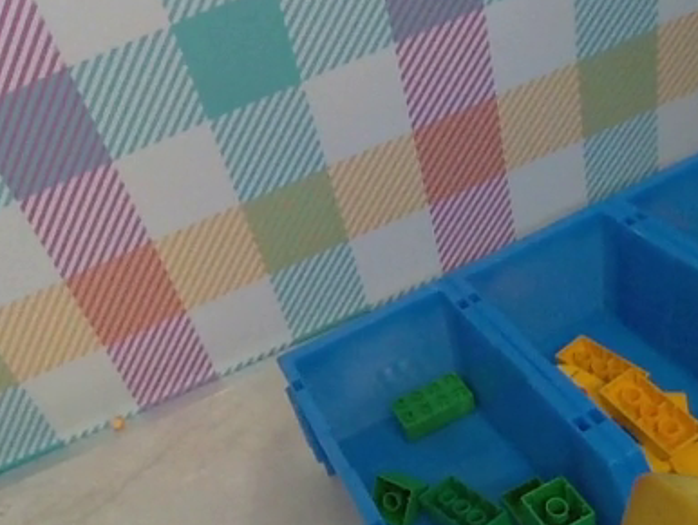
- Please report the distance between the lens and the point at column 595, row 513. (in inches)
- about 19.1 in
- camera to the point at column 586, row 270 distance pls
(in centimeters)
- about 62.1 cm
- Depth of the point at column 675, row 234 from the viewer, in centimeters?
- about 56.4 cm
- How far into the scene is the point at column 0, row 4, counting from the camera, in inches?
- about 18.9 in
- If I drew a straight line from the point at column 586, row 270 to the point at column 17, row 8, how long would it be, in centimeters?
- about 49.6 cm
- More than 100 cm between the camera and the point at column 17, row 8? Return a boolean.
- false
